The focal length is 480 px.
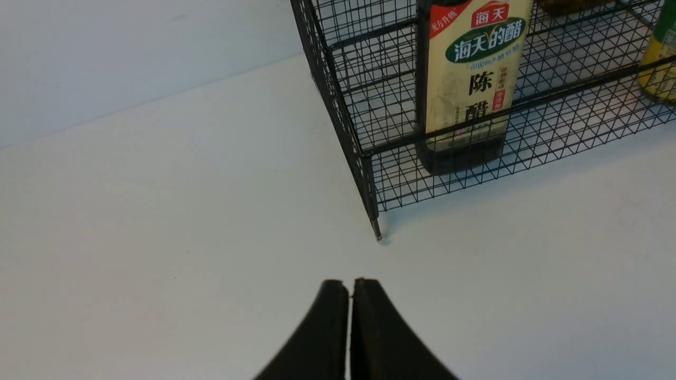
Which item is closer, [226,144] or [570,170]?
[570,170]

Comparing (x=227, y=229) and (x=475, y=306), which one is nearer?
(x=475, y=306)

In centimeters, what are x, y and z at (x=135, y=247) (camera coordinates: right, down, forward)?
(-18.6, 4.7, 43.6)

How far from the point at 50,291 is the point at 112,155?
0.516 ft

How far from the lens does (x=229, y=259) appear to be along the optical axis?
415mm

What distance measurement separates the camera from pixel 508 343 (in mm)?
343

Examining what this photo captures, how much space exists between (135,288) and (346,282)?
7.16 inches

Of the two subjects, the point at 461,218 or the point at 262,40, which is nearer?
the point at 461,218

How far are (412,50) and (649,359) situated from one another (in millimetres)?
371

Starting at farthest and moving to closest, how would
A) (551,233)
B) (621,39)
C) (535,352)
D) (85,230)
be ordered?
(621,39)
(85,230)
(551,233)
(535,352)

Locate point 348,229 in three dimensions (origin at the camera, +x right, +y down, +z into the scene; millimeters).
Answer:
(8, 30, 418)

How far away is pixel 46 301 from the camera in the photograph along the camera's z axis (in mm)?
415

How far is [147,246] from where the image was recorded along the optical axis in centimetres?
43.5

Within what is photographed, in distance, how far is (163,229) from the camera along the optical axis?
0.444 m

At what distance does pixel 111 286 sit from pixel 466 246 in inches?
12.02

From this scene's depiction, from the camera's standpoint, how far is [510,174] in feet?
1.409

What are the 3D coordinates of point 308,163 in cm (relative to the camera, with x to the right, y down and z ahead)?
(-3.0, -3.3, 46.9)

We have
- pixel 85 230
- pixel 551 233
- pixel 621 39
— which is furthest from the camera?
pixel 621 39

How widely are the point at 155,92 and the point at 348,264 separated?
31.9 centimetres

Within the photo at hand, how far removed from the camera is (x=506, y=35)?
295 mm

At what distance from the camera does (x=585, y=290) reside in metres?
0.359

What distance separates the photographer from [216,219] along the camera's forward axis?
0.443 meters

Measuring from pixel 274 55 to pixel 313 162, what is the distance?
0.169 metres
